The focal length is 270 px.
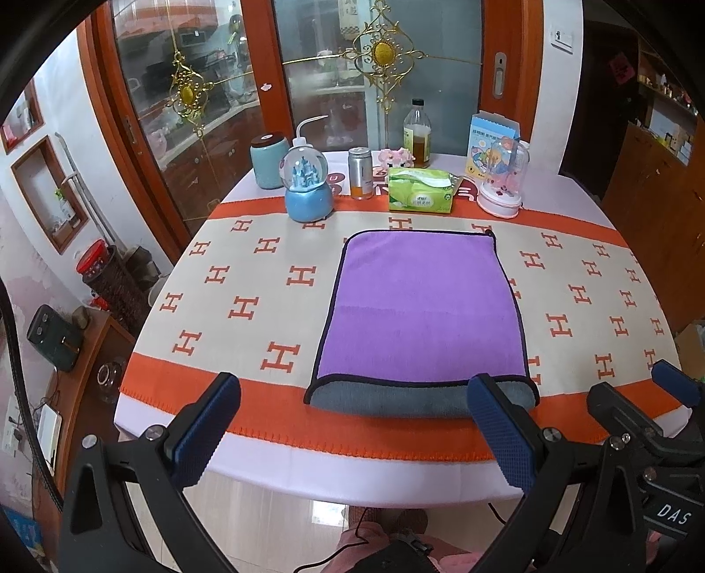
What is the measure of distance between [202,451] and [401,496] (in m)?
0.261

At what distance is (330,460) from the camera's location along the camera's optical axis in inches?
10.78

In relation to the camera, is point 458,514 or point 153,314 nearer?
point 153,314

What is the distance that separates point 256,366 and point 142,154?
118.1 centimetres

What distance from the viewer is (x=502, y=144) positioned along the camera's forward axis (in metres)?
0.425

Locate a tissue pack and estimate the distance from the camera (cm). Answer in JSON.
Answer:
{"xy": [421, 191], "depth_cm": 50.0}

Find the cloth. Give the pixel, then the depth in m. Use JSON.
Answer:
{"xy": [247, 282], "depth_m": 0.455}

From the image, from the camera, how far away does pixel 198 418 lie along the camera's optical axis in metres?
0.076

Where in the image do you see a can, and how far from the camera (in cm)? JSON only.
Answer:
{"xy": [360, 173], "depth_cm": 54.0}

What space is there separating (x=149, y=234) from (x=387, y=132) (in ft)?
4.169

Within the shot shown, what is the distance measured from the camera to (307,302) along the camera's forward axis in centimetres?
41.8

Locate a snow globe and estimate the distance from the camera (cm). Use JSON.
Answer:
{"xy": [306, 183], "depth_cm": 49.6}

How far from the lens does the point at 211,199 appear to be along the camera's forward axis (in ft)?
3.489

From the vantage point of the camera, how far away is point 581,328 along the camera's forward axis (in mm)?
338

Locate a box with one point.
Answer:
(487,141)

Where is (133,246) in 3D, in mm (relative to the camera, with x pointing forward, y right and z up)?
(1201, -1279, 307)

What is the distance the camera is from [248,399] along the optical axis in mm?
325

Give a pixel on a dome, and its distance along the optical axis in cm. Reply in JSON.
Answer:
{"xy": [502, 181], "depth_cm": 47.6}

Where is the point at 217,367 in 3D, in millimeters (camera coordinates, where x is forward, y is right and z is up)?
(357, -197, -101)

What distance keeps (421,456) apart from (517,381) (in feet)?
0.503

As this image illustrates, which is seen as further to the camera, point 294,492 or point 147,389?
point 147,389

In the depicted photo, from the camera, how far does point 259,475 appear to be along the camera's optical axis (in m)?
0.263

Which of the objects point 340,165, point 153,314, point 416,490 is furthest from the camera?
point 340,165
